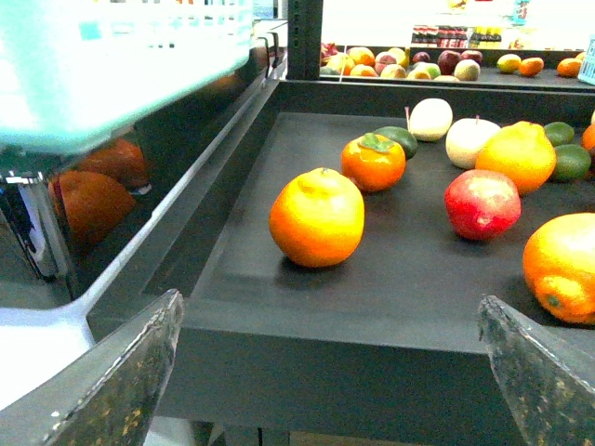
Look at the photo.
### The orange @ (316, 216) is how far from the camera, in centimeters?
32.0 cm

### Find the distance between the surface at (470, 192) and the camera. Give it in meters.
0.379 m

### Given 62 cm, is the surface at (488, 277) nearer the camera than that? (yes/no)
yes

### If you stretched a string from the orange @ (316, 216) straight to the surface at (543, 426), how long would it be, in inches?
9.9 in

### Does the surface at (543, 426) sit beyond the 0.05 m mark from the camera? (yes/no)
yes

